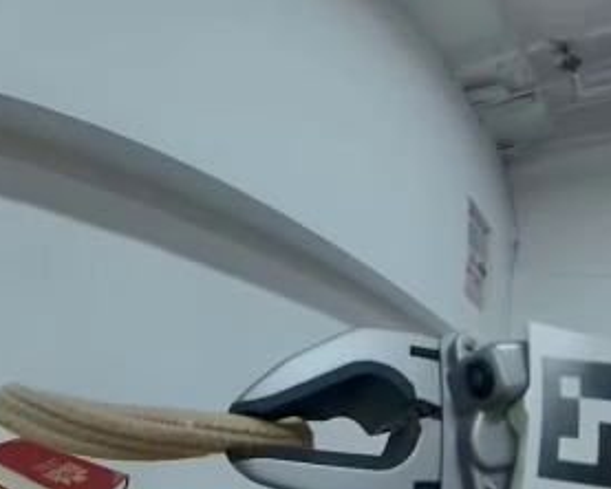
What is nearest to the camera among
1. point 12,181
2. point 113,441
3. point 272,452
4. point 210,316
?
point 113,441

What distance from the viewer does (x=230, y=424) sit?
0.476ft

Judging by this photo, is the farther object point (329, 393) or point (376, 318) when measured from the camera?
point (376, 318)

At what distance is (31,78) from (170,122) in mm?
311

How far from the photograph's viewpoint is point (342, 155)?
117.8 centimetres

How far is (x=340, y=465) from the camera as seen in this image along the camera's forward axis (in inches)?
5.56

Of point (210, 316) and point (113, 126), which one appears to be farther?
point (210, 316)

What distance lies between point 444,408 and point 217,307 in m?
0.82

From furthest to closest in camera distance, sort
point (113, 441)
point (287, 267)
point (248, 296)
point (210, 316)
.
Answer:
point (287, 267) > point (248, 296) > point (210, 316) > point (113, 441)

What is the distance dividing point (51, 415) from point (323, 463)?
130 millimetres

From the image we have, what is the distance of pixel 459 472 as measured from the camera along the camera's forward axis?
0.14m

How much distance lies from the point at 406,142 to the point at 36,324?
1.54 m

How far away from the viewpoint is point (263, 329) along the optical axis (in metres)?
1.01

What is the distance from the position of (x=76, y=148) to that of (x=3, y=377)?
57.0 centimetres

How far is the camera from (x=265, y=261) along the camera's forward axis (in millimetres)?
1058

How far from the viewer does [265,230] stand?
40.86 inches

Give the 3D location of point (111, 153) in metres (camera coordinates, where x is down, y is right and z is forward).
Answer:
(-0.235, -0.415, 0.691)

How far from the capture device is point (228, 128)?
849 millimetres

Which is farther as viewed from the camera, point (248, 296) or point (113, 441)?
point (248, 296)

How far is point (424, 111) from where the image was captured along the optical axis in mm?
1776

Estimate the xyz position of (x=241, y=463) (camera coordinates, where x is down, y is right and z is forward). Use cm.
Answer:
(10.4, -2.4, 13.7)

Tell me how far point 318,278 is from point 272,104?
57.9 cm

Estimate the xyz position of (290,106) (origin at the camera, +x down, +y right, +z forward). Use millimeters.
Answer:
(-405, -28, 1035)
